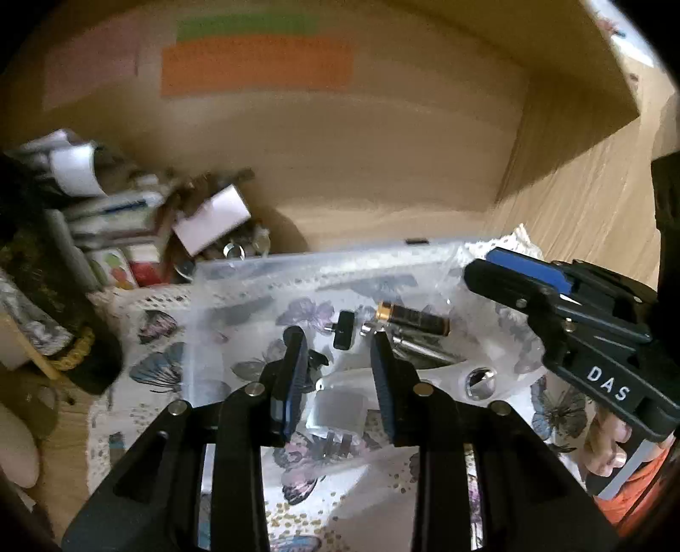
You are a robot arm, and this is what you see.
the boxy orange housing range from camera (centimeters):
Can't see any boxy orange housing
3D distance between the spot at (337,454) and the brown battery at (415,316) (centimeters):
15.1
